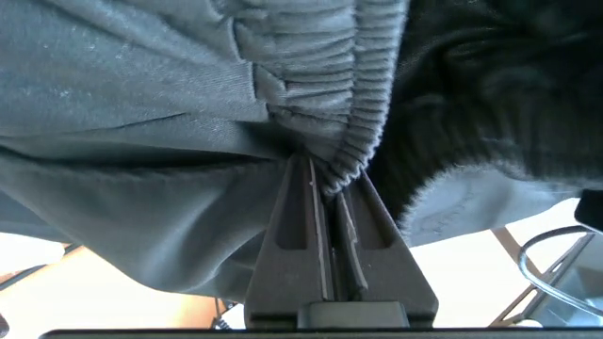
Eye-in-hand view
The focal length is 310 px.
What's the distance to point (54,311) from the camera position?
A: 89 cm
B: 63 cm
A
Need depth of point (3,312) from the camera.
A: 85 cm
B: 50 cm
A
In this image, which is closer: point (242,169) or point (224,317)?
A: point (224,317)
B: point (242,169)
B
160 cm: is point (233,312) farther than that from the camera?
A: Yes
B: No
B
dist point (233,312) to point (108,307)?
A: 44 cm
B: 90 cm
A
